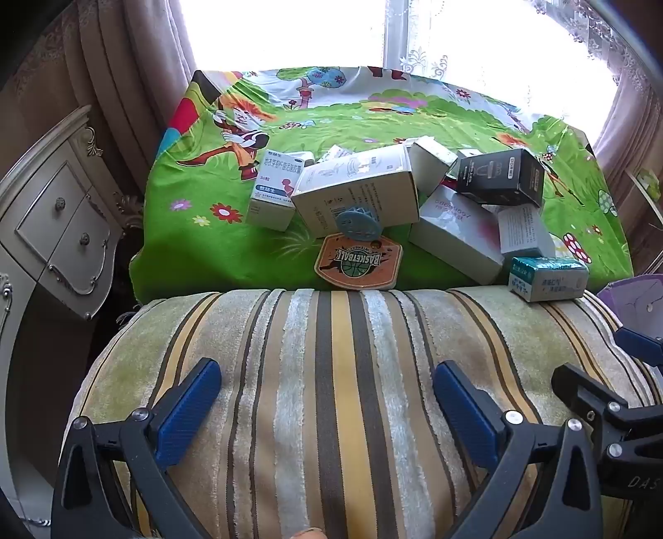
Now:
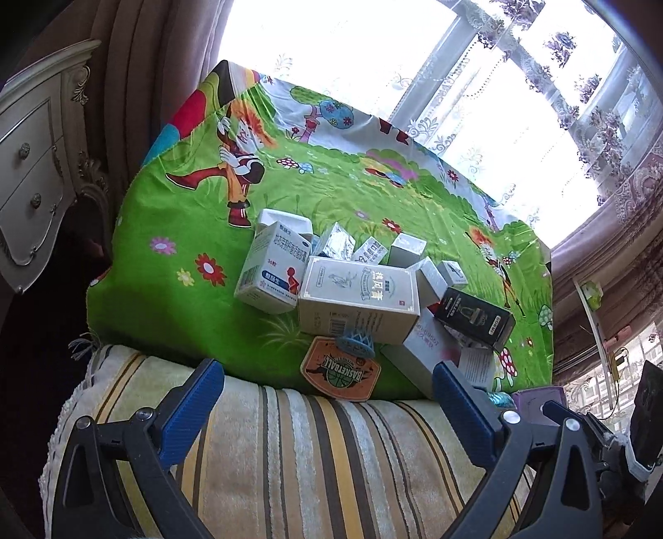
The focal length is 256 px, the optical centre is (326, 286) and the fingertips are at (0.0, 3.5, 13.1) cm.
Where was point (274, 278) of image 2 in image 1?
[269, 189]
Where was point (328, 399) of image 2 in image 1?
[347, 290]
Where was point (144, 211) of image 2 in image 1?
[161, 188]
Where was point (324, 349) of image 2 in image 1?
[335, 244]
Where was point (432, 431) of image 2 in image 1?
[481, 307]
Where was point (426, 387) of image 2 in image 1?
[473, 268]
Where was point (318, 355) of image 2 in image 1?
[330, 250]
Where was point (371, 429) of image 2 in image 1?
[390, 304]
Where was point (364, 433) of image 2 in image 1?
[380, 307]
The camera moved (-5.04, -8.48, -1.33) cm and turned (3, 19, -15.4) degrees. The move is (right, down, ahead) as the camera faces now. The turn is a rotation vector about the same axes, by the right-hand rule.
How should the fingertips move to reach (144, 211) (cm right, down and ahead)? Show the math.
Same point in image 1: (161, 188)
Lens distortion: too large to triangulate
Depth by eye ~ 18.0 cm
Right of the camera ~ -16.4 cm
Down from the camera ~ -6.8 cm
Offset = (right, down, depth) - fingertips = (-16.4, -6.8, 18.0) - (0.0, 3.5, 13.1) = (-16.4, -10.3, 4.9) cm
Between the fingers? no
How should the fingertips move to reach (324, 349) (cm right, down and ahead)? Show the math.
Same point in image 1: (335, 244)
Lens distortion: small
With the camera's turn undone = (335, 244) rotated by (-3, -19, 15.4) degrees = (259, 249)
Parallax in y = 249 - 349 = -100 px
Pixels from centre = 249 - 286 = -37 px
Depth = (focal length * move down - pixels from centre * move ahead) / parallax = (256 * (-8.48) - (-37) * (-1.33)) / (-100) = (-2170.88 - 49.21) / (-100) = -2220.09 / (-100) = 22.2 cm
Right of the camera = (x - centre x) * depth / focal length = (324 - 326) * 22.2 / 256 = -0.2 cm
Down from the camera = (y - centre y) * depth / focal length = (349 - 286) * 22.2 / 256 = 5.5 cm
Offset = (right, down, depth) - fingertips = (-0.2, 5.5, 22.2) - (0.0, 3.5, 13.1) = (-0.2, 2.0, 9.1) cm
Between the fingers? no
